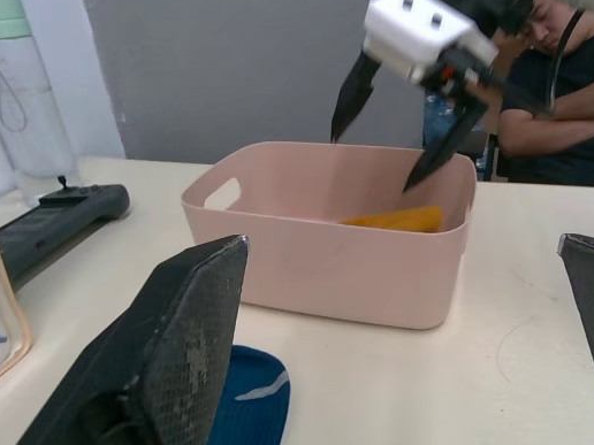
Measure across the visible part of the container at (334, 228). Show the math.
Actual size ~ 21.1 cm
Endpoints: (185, 210), (465, 245)
Apparent size = sqrt((465 - 185)**2 + (245 - 210)**2) = 282 px
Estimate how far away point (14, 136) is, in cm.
53.2
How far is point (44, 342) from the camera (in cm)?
35.5
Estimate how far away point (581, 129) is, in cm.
94.4
